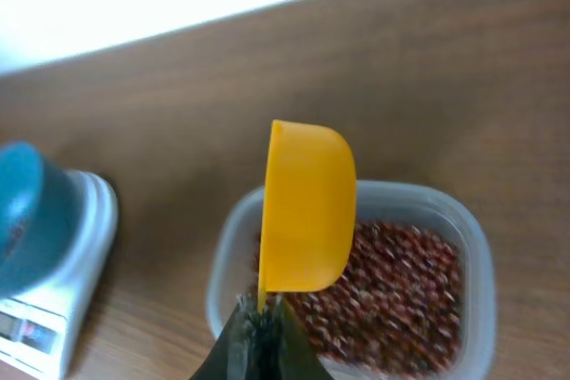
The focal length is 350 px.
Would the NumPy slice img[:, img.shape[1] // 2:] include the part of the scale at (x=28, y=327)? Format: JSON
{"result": "no"}
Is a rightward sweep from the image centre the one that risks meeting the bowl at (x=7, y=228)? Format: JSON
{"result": "no"}
